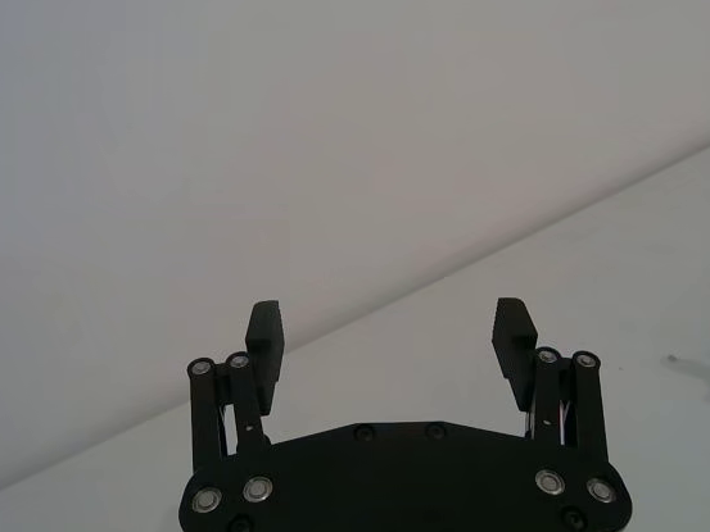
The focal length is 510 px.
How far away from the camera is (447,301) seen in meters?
0.416

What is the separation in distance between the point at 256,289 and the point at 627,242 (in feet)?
1.005

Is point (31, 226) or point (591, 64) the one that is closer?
point (31, 226)

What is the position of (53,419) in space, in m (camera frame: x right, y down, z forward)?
(-0.223, 0.114, 0.379)

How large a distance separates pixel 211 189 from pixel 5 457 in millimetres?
251

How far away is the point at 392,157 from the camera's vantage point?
37.9 centimetres

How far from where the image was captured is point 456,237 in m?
0.442

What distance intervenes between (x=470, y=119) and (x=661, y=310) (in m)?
0.198

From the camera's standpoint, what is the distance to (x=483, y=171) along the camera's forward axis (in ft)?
1.395

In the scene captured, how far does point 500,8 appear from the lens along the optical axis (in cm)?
36.7

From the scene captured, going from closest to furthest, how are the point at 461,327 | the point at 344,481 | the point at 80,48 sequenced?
the point at 344,481 < the point at 80,48 < the point at 461,327

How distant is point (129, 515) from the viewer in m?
0.322

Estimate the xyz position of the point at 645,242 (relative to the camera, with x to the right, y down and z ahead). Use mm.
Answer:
(240, -19, 407)

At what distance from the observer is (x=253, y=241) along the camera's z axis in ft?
1.223

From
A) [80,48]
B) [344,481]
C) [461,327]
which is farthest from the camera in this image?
[461,327]

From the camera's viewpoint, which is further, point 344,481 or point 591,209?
point 591,209

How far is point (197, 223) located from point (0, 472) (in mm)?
237

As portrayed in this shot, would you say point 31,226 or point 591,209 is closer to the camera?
point 31,226

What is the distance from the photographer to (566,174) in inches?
18.47

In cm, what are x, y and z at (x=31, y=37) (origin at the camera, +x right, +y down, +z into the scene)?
(-17.5, -12.4, 27.5)

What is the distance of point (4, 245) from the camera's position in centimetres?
31.7

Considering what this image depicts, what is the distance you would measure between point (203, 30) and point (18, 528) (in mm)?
345

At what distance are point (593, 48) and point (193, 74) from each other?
13.23 inches
